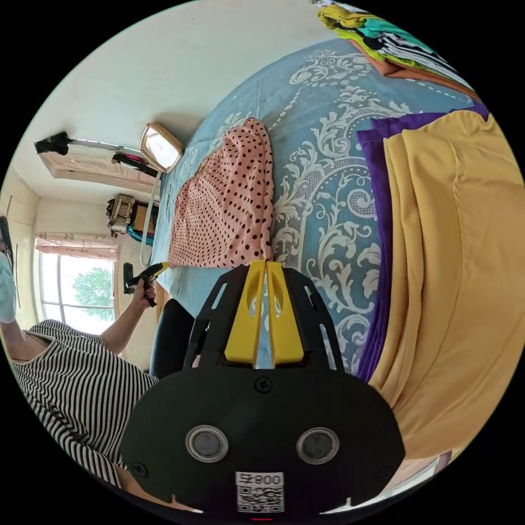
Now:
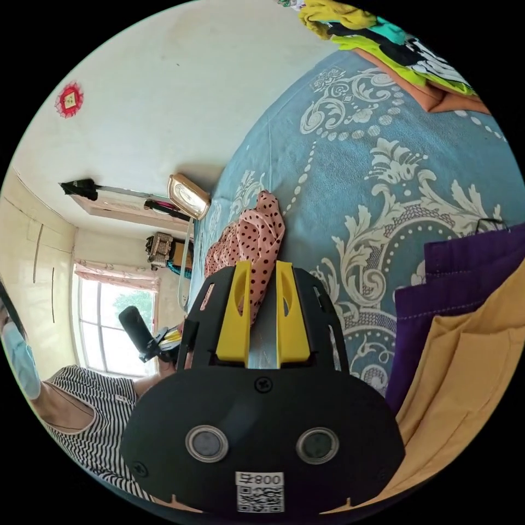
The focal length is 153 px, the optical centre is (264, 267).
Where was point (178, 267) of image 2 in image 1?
[139, 232]
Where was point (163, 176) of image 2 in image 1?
[139, 126]
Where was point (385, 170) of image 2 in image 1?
[348, 98]
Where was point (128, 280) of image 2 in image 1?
[88, 249]
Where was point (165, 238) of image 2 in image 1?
[127, 200]
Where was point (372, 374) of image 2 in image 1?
[357, 198]
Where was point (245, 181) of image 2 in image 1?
[229, 121]
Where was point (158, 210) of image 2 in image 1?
[126, 164]
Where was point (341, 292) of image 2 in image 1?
[319, 155]
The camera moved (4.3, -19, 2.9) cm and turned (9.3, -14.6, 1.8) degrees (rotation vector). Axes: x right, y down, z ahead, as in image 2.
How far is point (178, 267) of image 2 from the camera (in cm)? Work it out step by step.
Same point in image 1: (139, 232)
Lens distortion: too large to triangulate
Estimated depth: about 304.7 cm
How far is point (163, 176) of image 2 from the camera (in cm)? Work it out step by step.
Same point in image 1: (139, 126)
Lens distortion: too large to triangulate
Estimated depth: about 103.7 cm
